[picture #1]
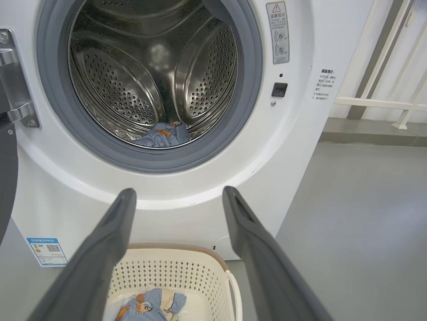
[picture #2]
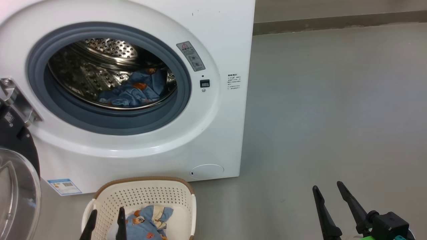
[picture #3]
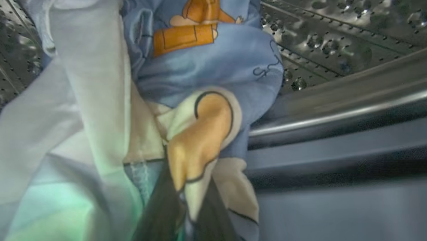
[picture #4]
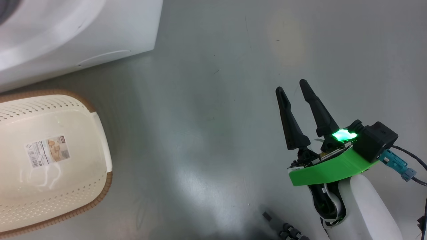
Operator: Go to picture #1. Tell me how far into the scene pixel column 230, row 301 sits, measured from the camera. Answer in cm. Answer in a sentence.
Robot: Along the camera's viewing axis, pixel column 230, row 301 is 41.3cm out.
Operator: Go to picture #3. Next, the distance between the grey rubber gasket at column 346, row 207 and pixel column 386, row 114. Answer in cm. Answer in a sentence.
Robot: Measured in 3D, the distance from the grey rubber gasket at column 346, row 207 to pixel column 386, row 114 is 4.3cm.
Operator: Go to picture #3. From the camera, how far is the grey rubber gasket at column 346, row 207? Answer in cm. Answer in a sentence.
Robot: Along the camera's viewing axis, the grey rubber gasket at column 346, row 207 is 9.3cm out.
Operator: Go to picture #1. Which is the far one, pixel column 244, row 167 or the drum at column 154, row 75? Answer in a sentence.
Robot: Of pixel column 244, row 167 and the drum at column 154, row 75, the more remote from the camera is the drum at column 154, row 75.
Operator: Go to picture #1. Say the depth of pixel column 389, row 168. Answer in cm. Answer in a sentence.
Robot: Along the camera's viewing axis, pixel column 389, row 168 is 114.0cm out.
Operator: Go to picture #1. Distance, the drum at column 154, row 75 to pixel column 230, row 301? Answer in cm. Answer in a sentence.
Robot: The estimated distance from pixel column 230, row 301 to the drum at column 154, row 75 is 61.7cm.
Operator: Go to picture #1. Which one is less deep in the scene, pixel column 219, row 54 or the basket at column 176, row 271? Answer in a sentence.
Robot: From the camera's viewpoint, the closer of pixel column 219, row 54 and the basket at column 176, row 271 is the basket at column 176, row 271.
